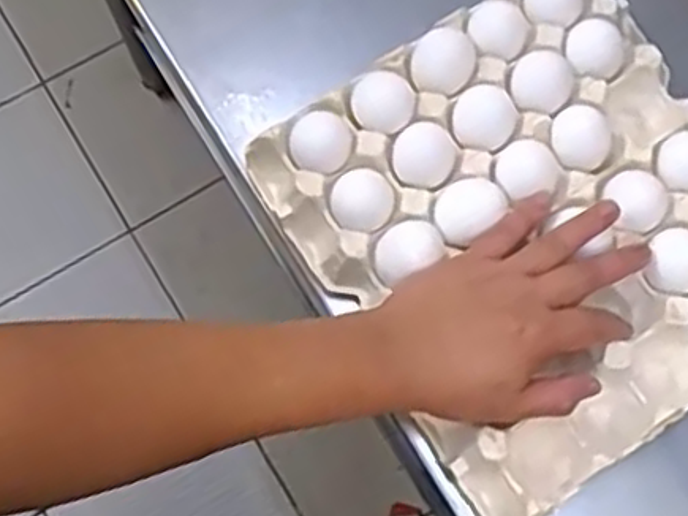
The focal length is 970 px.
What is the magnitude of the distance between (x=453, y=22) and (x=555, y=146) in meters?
0.111

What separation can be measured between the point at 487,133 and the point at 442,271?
0.351 ft

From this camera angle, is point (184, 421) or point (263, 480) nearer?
point (184, 421)

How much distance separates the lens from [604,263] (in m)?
0.576

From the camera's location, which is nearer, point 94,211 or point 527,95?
point 527,95

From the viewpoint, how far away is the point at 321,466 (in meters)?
1.450

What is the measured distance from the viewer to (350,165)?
24.32 inches

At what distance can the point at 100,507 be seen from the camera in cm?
141.7

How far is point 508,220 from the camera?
59.4 centimetres

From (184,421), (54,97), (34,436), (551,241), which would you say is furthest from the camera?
(54,97)

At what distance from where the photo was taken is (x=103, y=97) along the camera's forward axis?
1.724 meters

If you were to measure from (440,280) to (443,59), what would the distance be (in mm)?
161

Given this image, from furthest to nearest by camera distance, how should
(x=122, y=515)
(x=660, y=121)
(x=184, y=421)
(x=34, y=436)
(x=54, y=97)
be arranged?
(x=54, y=97)
(x=122, y=515)
(x=660, y=121)
(x=184, y=421)
(x=34, y=436)

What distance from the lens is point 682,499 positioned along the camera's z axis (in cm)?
60.1

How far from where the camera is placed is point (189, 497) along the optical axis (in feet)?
4.720

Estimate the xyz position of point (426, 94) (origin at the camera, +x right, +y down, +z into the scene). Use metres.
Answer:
(0.054, -0.108, 0.631)

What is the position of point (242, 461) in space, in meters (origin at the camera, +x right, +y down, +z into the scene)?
(-0.147, 0.298, 1.450)

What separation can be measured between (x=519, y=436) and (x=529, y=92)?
0.729 feet

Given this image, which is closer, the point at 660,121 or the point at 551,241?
the point at 551,241

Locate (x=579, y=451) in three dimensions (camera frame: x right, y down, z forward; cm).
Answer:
(14.1, 11.6, 58.0)

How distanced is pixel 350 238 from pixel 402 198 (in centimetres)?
4.3

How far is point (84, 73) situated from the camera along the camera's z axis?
66.37 inches

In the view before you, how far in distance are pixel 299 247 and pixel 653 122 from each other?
0.257 m
